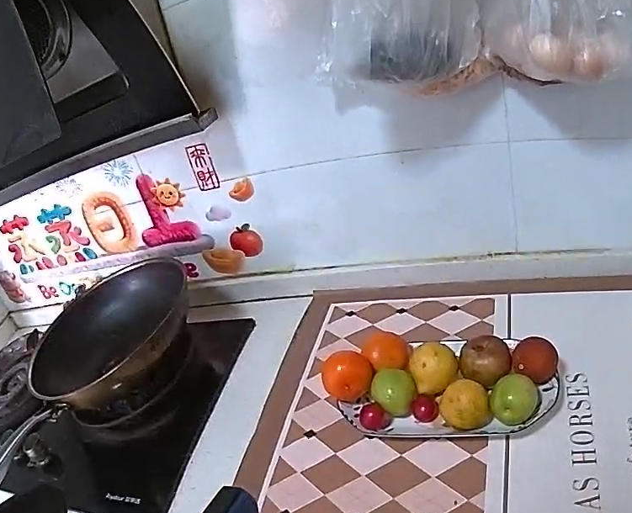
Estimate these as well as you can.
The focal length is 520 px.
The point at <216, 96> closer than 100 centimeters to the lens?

yes

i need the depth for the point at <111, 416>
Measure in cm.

70.0 centimeters

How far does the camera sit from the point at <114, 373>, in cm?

63.3 centimeters

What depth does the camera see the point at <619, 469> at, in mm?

450 millimeters

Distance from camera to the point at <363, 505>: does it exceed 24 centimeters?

yes

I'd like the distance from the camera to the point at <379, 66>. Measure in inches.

21.6 inches

